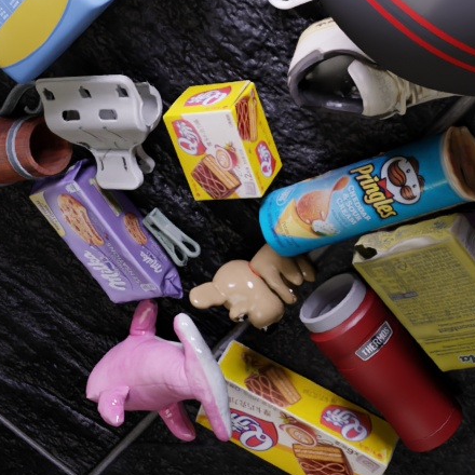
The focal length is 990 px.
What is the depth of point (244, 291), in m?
1.034
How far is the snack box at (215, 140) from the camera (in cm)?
101.4
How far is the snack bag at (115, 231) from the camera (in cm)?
116.9
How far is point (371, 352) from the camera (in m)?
1.039
